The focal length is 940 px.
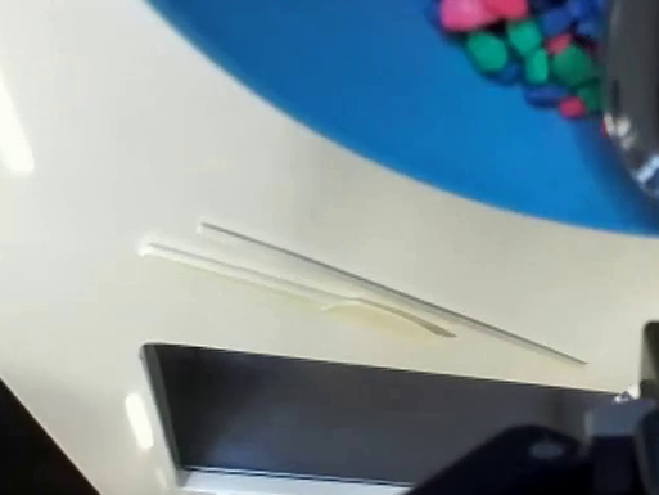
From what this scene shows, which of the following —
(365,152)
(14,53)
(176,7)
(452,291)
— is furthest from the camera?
(452,291)

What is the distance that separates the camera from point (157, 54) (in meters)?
0.266

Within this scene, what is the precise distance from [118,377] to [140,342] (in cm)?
8.2

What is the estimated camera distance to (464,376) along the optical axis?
531 millimetres

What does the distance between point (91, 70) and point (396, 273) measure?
15.8 cm

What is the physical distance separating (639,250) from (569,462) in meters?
0.249

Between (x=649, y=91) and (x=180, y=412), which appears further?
(x=180, y=412)

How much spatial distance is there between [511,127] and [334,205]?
182 mm

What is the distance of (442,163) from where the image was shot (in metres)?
0.156

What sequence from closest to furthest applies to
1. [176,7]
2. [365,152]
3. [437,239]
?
[176,7], [365,152], [437,239]

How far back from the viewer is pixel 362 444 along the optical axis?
2.400 feet

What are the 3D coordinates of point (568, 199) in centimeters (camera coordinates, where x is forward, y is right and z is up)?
(16.1, 4.1, 0.9)

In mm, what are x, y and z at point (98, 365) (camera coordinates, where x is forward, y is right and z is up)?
(566, -126, -67)

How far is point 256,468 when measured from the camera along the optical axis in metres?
0.862

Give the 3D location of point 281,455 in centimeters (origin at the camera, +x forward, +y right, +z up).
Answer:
(79.2, -3.7, -17.1)

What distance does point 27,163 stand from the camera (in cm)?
33.3

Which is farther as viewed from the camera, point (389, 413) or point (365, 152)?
point (389, 413)

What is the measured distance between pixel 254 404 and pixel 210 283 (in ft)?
0.746

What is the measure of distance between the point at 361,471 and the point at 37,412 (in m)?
0.281

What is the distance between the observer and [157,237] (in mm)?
380

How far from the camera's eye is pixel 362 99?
14.9cm

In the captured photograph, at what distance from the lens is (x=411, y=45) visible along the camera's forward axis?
0.497ft

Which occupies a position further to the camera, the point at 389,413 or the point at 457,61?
the point at 389,413
